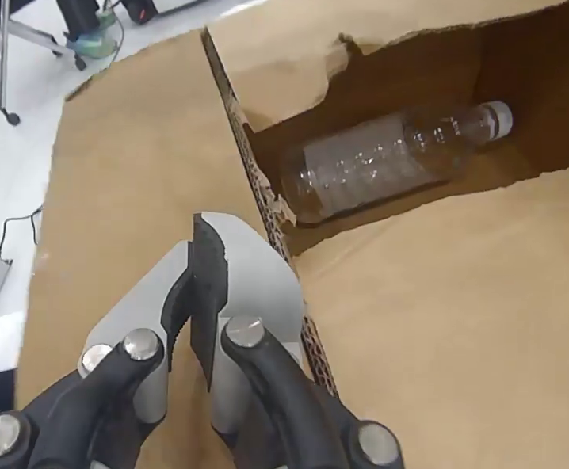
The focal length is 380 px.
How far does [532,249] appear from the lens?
16.2 centimetres

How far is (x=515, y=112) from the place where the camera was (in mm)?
350

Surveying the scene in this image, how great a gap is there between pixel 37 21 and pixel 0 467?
9.837 ft

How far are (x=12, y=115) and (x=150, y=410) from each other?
2.20m

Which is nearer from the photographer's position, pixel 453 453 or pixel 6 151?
pixel 453 453

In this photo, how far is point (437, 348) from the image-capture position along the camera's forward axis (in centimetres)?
13.5

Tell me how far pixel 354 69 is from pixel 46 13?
2.85m

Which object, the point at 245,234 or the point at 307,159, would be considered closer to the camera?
the point at 245,234

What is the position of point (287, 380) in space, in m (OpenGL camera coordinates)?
(0.000, -0.030, -0.077)

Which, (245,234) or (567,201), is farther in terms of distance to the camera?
(567,201)

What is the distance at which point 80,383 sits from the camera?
6.9cm

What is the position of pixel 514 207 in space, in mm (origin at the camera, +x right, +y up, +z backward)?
(97, 11, -184)

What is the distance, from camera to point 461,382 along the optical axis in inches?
5.02

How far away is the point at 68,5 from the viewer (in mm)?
1683

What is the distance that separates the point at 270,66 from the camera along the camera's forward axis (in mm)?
225

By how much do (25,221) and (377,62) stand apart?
4.884 feet

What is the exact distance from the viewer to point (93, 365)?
0.07m
